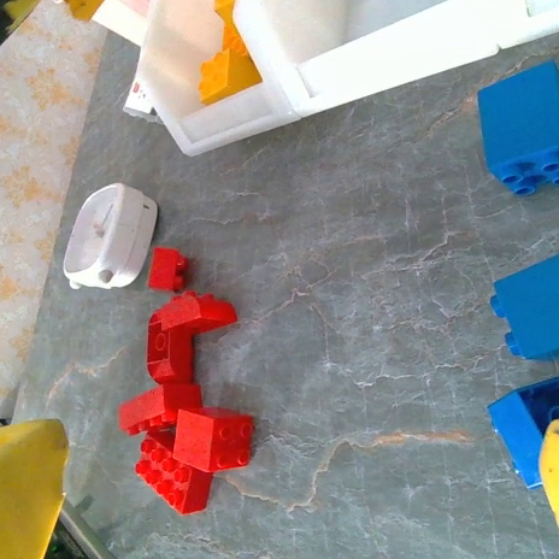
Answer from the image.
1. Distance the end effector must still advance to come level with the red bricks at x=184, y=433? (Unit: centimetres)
15 centimetres
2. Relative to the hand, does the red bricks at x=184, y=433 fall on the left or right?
Left
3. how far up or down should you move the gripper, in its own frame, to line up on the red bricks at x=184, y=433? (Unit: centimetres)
Down 15 centimetres
